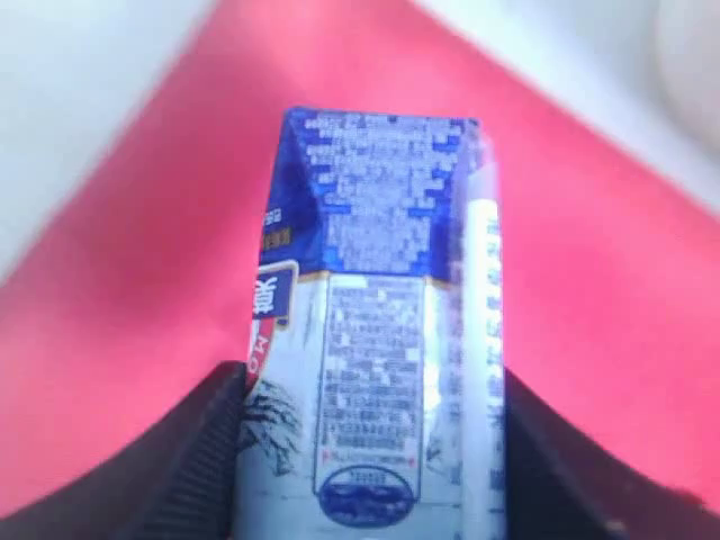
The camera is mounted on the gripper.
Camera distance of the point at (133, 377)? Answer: approximately 18.8 cm
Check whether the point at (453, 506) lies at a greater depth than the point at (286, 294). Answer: no
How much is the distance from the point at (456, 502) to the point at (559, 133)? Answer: approximately 14.7 cm
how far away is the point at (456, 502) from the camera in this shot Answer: approximately 6.8 cm
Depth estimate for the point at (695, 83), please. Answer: approximately 18.0 cm
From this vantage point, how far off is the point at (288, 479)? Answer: approximately 7.4 cm
